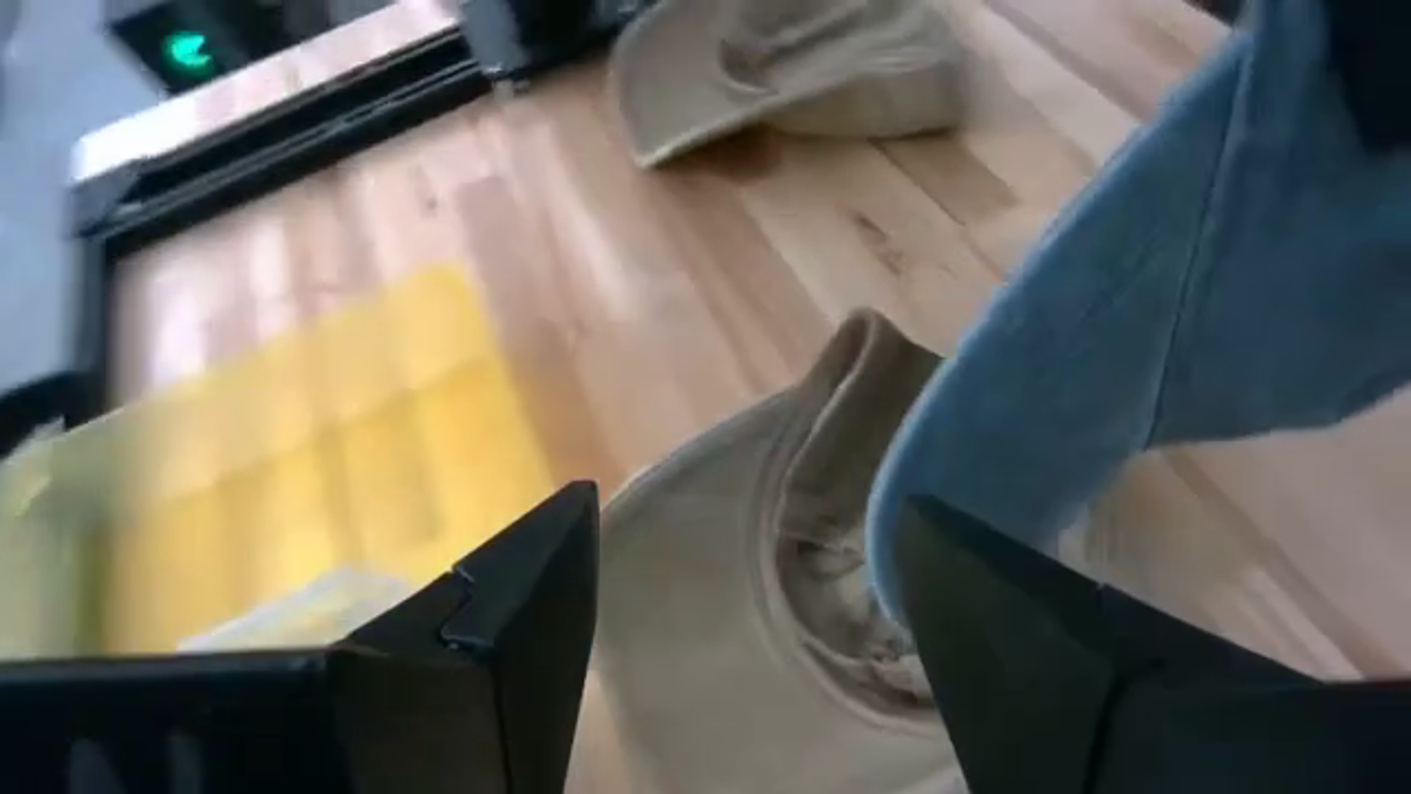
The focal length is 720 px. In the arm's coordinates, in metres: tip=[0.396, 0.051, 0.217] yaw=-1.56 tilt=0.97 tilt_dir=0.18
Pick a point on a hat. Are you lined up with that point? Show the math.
Hat: at (841, 67)
Spot straight below the gripper: (866, 738)
Offset right in the image ≈ 0.034 m (measured in the arm's xy plane; from this camera angle, the point appears left of the landing spot)
Offset up in the image ≈ 0.383 m
Image right, in the arm's axes = (cos(yaw), sin(yaw)) = (cos(-1.56), sin(-1.56)) = (0.011, -1.000)
Image up, in the arm's axes = (-sin(yaw), cos(yaw)) = (1.000, 0.011)
Move = offset right * image right + offset up * image up = 0.034 * (0.011, -1.000) + 0.383 * (1.000, 0.011) = (0.383, -0.030) m
New position = tip + move = (0.396, 0.051) + (0.383, -0.030) = (0.779, 0.021) m
Length of the move = sqrt(0.383^2 + (-0.030)^2) = 0.384 m
Lined up (within 0.02 m)? 0.384 >= 0.02, so no
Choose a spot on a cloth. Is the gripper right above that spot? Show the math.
Cloth: at (1198, 320)
Spot straight below the gripper: (866, 738)
Offset right in the image ≈ 0.085 m
Offset up in the image ≈ 0.048 m
Image right, in the arm's axes = (cos(yaw), sin(yaw)) = (cos(-1.56), sin(-1.56)) = (0.011, -1.000)
Image up, in the arm's axes = (-sin(yaw), cos(yaw)) = (1.000, 0.011)
Move = offset right * image right + offset up * image up = 0.085 * (0.011, -1.000) + 0.048 * (1.000, 0.011) = (0.049, -0.084) m
New position = tip + move = (0.396, 0.051) + (0.049, -0.084) = (0.445, -0.033) m
Length of the move = sqrt(0.049^2 + (-0.084)^2) = 0.097 m
Lined up (within 0.02 m)? 0.097 >= 0.02, so no
